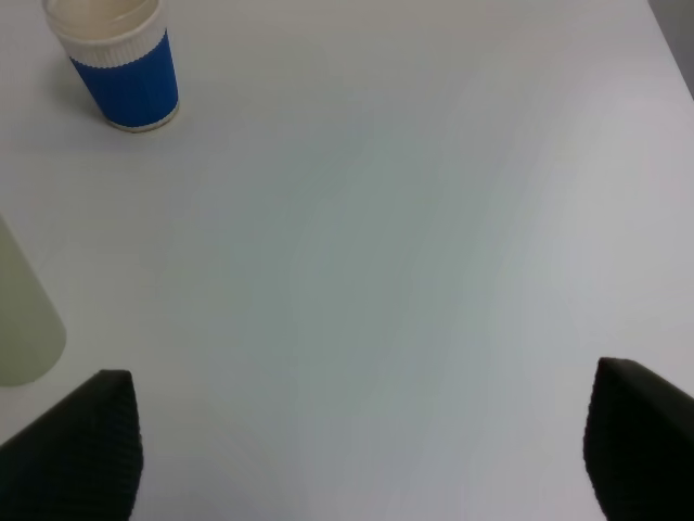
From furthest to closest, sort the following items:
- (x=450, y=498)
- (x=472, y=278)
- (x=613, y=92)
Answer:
(x=613, y=92) → (x=472, y=278) → (x=450, y=498)

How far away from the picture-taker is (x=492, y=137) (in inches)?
18.83

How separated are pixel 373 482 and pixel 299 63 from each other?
343 mm

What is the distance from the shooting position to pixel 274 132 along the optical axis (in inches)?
19.16

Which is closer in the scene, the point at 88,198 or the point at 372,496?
the point at 372,496

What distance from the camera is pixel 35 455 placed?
0.283ft

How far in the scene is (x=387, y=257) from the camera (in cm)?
41.7

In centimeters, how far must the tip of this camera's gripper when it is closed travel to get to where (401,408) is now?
24.3

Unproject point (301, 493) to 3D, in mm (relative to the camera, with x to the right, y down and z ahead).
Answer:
(-22, 115, 332)

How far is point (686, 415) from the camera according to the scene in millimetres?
96

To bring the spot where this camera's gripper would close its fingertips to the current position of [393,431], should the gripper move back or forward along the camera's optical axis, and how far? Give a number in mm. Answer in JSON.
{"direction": "forward", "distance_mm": 230}

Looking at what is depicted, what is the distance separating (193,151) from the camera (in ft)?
1.567

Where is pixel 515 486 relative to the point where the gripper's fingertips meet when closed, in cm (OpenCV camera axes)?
(8.1, 8.1, 21.1)

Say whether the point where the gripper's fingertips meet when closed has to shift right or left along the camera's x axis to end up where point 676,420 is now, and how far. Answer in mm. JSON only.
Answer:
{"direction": "right", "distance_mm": 43}

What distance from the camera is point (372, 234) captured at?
0.429 metres

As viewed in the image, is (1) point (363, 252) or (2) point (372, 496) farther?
(1) point (363, 252)

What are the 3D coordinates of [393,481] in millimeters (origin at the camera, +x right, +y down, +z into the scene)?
(25, 110, 334)

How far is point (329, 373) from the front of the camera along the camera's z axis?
0.370 metres

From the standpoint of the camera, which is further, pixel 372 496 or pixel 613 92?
pixel 613 92

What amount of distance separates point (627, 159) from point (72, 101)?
16.38 inches

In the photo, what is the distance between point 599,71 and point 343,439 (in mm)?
360

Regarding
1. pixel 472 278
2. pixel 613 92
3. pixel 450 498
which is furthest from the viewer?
pixel 613 92

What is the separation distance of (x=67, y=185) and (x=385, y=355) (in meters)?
0.257

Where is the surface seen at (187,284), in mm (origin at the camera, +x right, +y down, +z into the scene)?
(-99, 13, 409)

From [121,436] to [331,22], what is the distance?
0.515 metres

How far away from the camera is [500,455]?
34.1cm

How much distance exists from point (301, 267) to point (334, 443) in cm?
11.7
